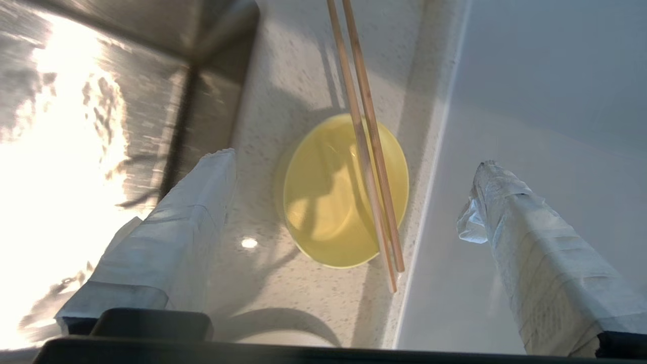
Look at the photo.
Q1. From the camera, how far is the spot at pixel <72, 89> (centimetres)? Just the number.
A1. 38.8

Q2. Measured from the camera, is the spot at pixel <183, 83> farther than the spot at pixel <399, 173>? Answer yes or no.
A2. Yes

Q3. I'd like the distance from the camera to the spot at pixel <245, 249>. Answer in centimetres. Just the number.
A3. 27.9

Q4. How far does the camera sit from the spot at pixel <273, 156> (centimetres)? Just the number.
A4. 28.8

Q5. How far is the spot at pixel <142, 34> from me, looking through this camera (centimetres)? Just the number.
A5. 39.3

